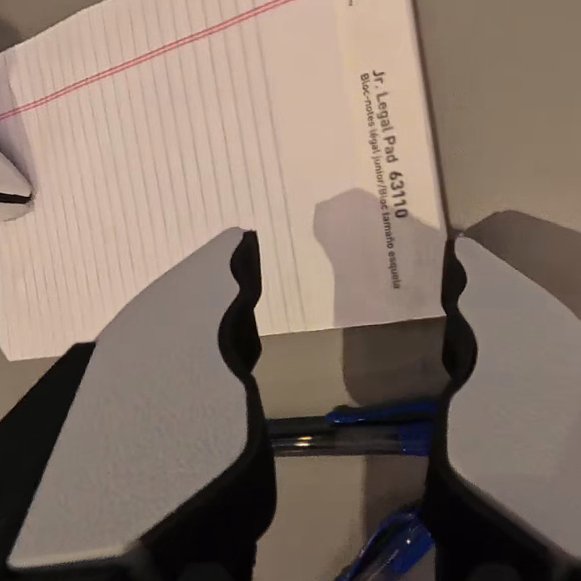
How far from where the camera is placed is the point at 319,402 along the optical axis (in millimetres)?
182

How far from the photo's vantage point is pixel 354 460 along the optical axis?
0.18 metres

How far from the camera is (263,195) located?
0.18 m

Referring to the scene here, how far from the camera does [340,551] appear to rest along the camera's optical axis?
7.25 inches

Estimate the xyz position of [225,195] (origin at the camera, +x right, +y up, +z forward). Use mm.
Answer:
(-20, 33, 191)

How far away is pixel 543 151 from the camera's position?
13.6 cm

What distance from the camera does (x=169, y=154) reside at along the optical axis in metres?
0.20

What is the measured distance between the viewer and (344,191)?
167mm

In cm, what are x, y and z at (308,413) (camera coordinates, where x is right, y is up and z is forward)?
(0.8, -4.1, 18.5)

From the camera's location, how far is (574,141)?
132 mm

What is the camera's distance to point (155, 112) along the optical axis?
0.20m
